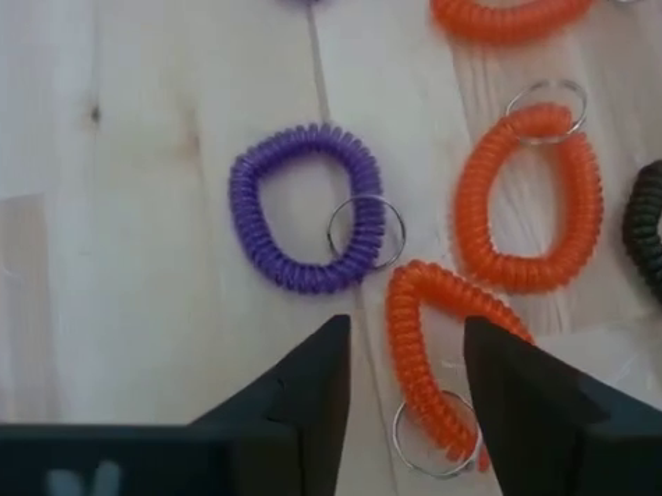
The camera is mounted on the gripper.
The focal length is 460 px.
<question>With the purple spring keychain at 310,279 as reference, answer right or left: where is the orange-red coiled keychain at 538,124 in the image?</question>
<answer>right</answer>
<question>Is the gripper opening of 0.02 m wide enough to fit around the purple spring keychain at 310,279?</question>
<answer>no</answer>
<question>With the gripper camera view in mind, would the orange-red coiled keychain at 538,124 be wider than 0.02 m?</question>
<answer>yes</answer>
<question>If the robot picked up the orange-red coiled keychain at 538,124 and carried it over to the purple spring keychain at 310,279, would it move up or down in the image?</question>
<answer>down</answer>
